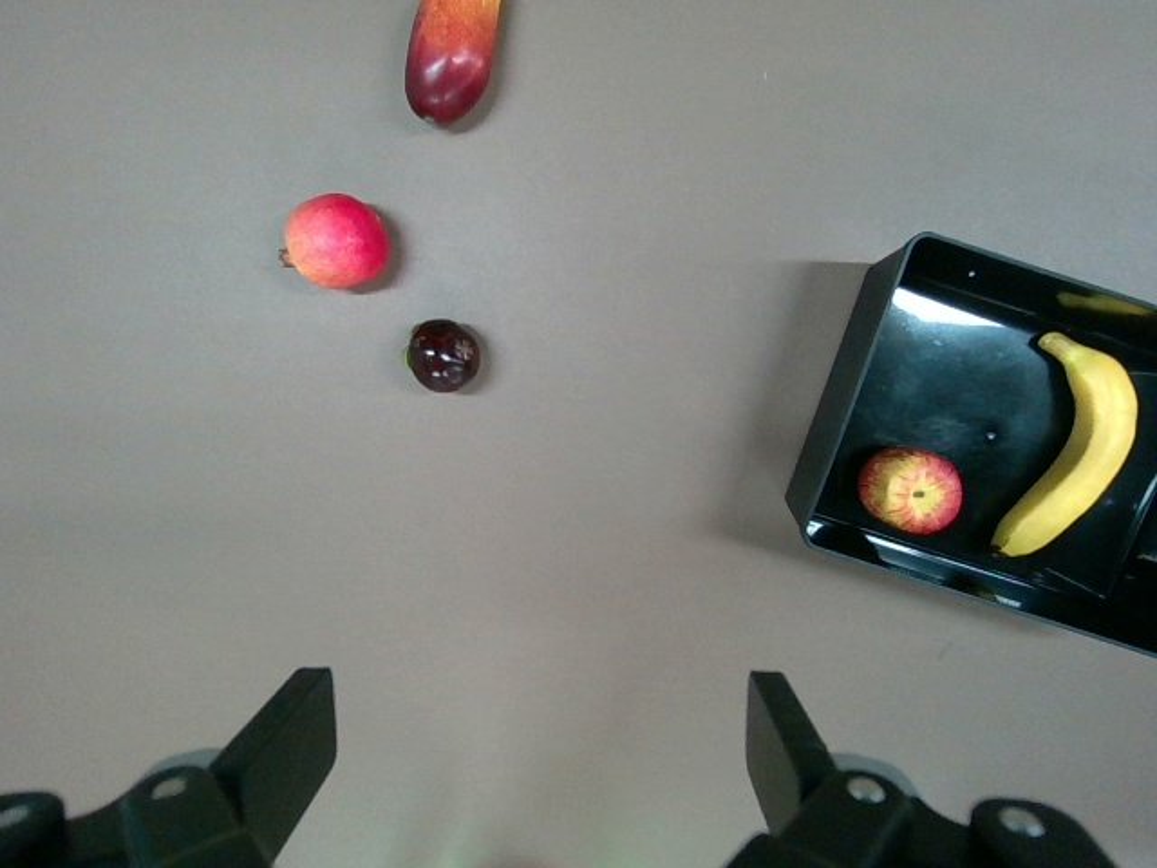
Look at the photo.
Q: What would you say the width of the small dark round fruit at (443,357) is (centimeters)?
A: 5.9
